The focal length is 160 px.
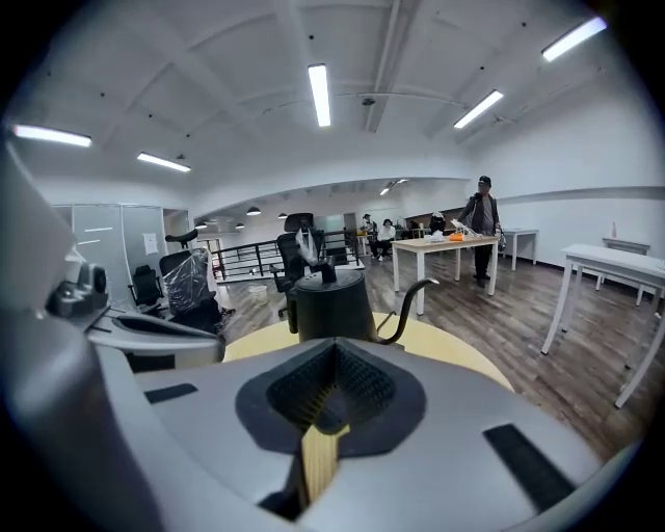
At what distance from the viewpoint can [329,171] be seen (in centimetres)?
330.1

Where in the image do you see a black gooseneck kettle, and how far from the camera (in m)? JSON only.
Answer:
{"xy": [330, 301], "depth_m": 0.194}

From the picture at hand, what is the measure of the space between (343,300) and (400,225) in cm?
548.0

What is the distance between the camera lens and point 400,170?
125.96 inches

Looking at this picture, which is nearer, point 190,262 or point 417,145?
point 190,262

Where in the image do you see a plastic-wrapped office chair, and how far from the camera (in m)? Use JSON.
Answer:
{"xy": [189, 278], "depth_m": 1.090}

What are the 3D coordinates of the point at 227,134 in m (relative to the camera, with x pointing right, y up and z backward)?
(-2.373, 2.853, -2.517)

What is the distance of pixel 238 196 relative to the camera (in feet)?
11.355

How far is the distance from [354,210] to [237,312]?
14.543 feet

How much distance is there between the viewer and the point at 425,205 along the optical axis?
5125 millimetres

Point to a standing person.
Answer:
(483, 217)

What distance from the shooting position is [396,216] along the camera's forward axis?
4917mm

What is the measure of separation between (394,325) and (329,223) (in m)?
5.058

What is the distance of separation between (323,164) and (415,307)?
3408 mm

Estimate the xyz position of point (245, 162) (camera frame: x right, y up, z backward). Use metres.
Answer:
(-2.204, 2.508, -3.264)

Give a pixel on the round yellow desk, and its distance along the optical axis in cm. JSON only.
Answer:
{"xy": [456, 350], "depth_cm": 23.1}

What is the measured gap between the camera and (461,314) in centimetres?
132.2

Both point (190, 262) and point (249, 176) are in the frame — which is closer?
point (190, 262)

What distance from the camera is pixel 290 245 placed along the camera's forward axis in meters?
1.483

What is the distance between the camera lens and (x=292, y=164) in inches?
129.26

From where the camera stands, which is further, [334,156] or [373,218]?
[373,218]
